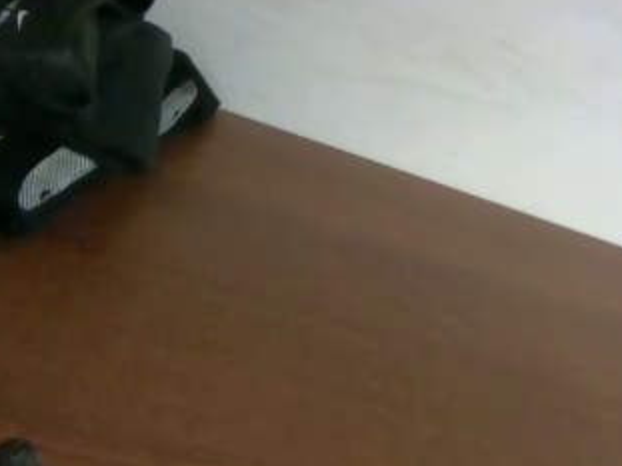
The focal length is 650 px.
- greater camera distance (the point at x=119, y=275, the point at x=173, y=67): The point at x=173, y=67
- depth of the point at x=51, y=127: 35.1 centimeters
- the point at x=29, y=141 depth: 34.8 centimeters
- viewer distance to the point at x=343, y=249: 47.6 centimeters
- the point at x=253, y=179 observed depth: 52.4 centimeters
